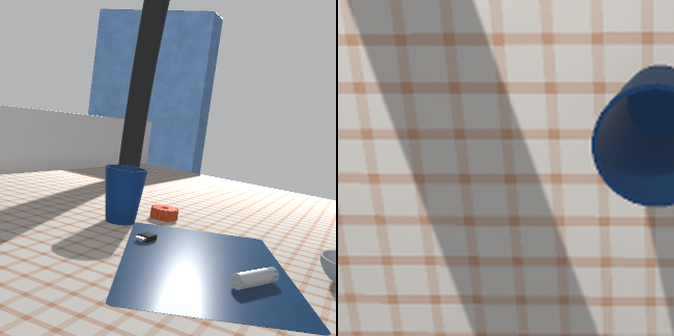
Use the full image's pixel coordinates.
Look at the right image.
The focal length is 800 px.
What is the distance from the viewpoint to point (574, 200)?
1.779 ft

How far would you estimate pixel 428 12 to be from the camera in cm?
51.9

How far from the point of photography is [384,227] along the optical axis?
579mm

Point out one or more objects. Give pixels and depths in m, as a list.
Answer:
- cup [656, 140]: 0.505 m

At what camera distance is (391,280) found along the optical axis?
59.3cm
